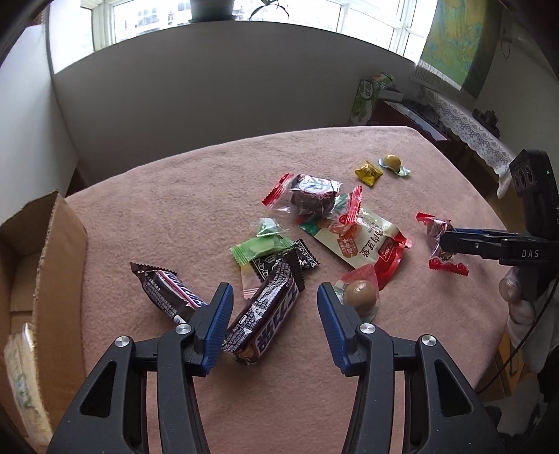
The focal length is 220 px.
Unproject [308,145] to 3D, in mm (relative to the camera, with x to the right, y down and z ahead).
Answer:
(46, -121, 281)

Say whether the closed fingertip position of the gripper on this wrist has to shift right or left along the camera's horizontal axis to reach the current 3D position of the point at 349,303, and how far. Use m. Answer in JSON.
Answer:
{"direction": "right", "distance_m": 0.054}

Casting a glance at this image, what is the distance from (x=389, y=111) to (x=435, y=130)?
0.233 meters

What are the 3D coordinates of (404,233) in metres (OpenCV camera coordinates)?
(0.141, 0.001, 0.205)

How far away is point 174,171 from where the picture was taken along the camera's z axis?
0.742 ft

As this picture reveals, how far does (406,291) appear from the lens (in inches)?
6.41

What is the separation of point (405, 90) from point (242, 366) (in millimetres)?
1319

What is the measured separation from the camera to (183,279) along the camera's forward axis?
0.155 m

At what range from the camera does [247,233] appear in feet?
0.612

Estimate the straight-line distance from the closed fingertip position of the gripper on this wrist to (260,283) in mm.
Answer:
29

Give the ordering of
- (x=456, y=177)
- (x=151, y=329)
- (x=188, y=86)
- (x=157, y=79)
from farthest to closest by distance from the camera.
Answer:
(x=188, y=86)
(x=157, y=79)
(x=456, y=177)
(x=151, y=329)

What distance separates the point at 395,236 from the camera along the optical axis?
185mm

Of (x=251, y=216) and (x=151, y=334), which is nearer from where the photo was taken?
(x=151, y=334)

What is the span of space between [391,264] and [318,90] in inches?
30.71

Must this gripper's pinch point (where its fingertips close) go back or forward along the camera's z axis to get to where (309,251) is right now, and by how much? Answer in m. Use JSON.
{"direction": "forward", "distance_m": 0.049}

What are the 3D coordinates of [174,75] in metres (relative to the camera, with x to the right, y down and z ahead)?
(-0.289, -0.446, 0.443)

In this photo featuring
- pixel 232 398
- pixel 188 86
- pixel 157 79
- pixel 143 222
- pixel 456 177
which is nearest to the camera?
pixel 232 398

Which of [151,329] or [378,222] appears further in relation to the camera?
[378,222]

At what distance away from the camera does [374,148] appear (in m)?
0.302

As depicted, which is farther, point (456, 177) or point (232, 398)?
point (456, 177)

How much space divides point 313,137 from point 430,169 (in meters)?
0.220

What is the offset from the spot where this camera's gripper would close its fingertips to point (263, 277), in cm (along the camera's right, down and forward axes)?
(-0.9, -0.1, 2.7)

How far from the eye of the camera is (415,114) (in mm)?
698

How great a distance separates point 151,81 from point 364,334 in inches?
27.44

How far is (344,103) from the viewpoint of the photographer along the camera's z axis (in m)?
0.784

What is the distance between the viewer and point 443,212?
0.234m

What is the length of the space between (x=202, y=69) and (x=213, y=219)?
0.560 metres
